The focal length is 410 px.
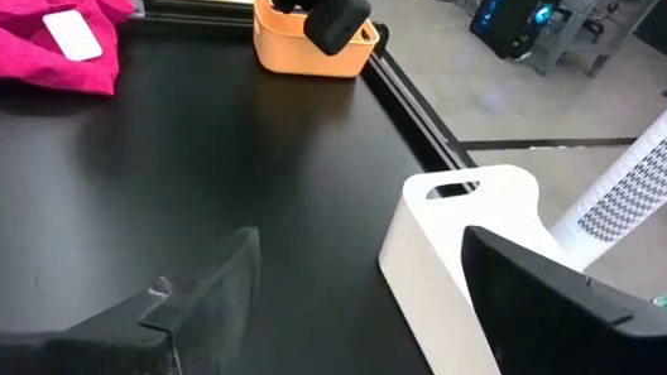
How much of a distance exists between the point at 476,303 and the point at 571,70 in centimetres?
382.1

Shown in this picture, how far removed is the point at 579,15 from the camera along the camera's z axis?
283.7cm

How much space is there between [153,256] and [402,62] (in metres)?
2.47

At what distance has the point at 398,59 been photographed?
101.47 inches

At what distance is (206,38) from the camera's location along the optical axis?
0.54 metres

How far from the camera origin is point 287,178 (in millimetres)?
392

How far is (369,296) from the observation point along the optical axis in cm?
32.6

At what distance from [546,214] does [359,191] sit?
5.688 ft

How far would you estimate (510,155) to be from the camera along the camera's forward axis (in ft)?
6.94

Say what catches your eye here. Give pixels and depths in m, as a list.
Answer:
- white tray [426,246]: 0.277 m

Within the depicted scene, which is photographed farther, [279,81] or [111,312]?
[279,81]

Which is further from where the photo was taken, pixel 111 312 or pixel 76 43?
pixel 76 43

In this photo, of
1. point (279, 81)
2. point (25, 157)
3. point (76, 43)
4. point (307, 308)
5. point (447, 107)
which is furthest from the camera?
point (447, 107)

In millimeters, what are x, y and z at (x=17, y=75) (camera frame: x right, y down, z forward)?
(-280, -99, 357)

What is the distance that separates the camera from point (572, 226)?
4.380 ft

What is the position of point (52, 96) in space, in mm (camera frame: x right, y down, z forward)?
(-268, -87, 386)

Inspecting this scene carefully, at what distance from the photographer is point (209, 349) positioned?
0.238 ft

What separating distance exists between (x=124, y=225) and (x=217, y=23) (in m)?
0.33
